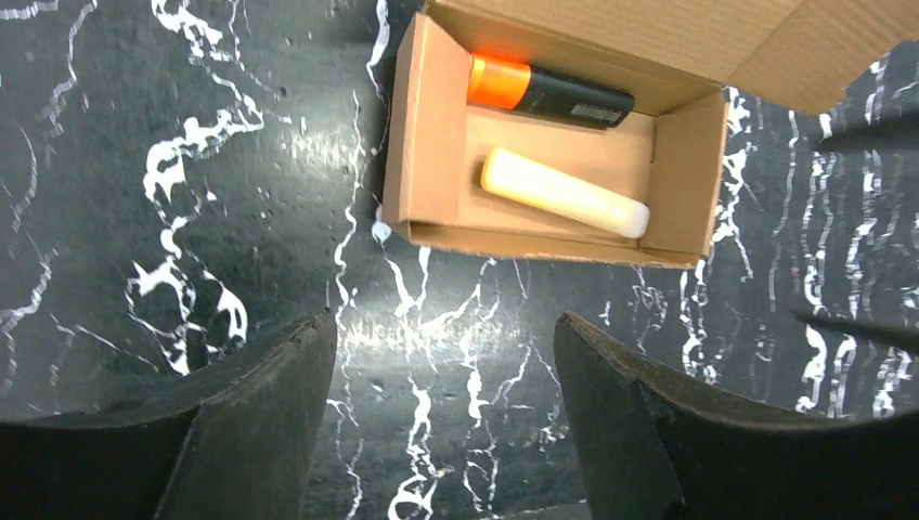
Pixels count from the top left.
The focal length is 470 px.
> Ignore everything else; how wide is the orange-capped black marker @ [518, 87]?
2.4 centimeters
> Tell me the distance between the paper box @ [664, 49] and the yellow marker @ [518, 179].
9.7 centimeters
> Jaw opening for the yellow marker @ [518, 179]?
2.2 centimeters
